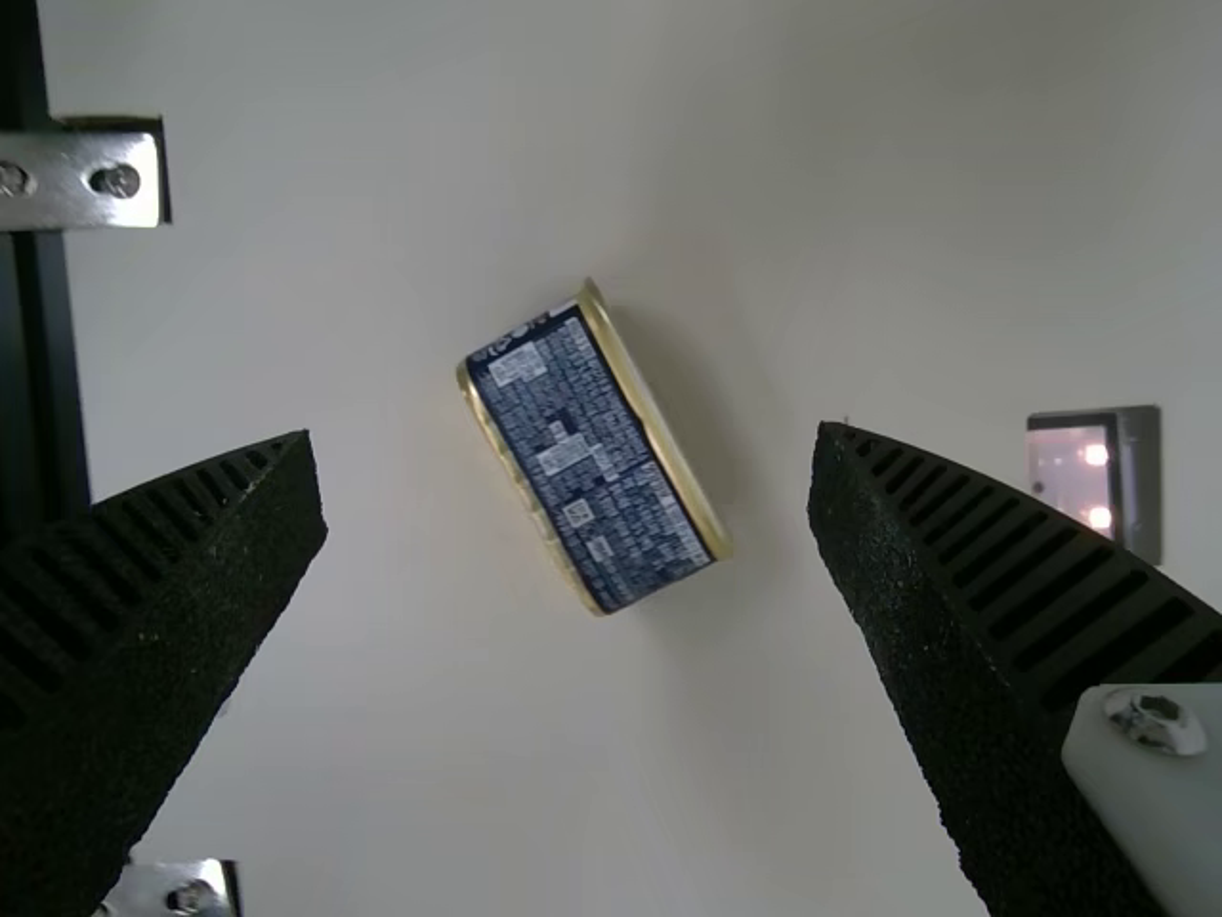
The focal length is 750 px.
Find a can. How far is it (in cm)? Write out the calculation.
Position in the image: (589, 461)
Endpoints: (520, 325), (661, 587)
Size in the image = √((661 − 520)² + (587 − 325)²) = 298 px
Physical size ≈ 9.1 cm
Depth = focal length × physical size / size in the image = 750 × 9.1 / 298 = 22.9 cm
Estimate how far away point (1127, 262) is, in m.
0.274
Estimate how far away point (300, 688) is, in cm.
28.4
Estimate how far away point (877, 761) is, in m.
0.287
